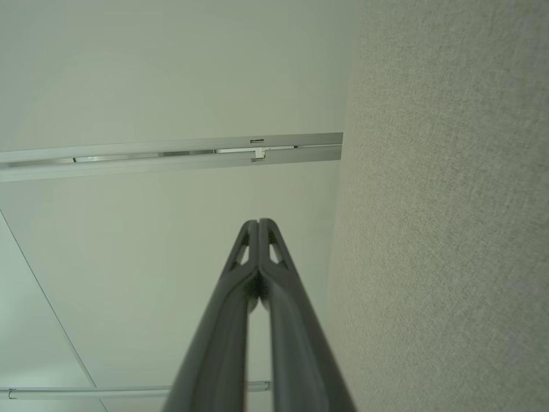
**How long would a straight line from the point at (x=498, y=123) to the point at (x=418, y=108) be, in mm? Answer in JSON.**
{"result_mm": 68}

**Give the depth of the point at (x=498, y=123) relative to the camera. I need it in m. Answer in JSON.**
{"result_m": 0.144}

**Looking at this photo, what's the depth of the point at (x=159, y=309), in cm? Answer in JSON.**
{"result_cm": 82.8}

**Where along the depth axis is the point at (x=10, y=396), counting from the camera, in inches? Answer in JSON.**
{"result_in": 36.9}

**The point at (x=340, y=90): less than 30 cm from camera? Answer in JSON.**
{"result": false}

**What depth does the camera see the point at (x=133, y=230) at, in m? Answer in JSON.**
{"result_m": 0.708}

